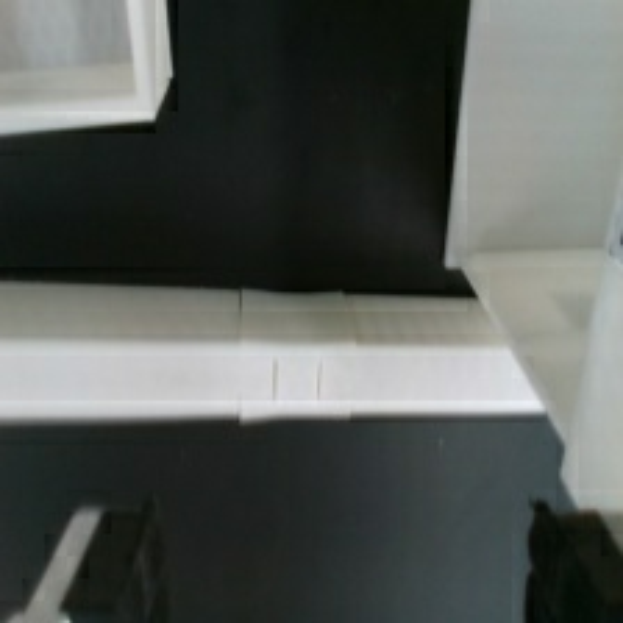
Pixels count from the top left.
Q1. What distance separates pixel (182,48) from the camera?
a) 39.8 centimetres b) 18.2 centimetres c) 3.8 centimetres d) 8.3 centimetres
A1. b

Q2. How far is pixel (465,549) from where the picture was taken?
a) 12.6 centimetres b) 5.8 centimetres c) 2.6 centimetres d) 27.7 centimetres
A2. d

Q3. Find the distance between pixel (340,68) and the camera.
a) 19.3 centimetres b) 12.3 centimetres
A3. a

Q4. What's the camera depth reading for pixel (120,482)?
a) 22.9 centimetres b) 5.7 centimetres c) 11.4 centimetres
A4. a

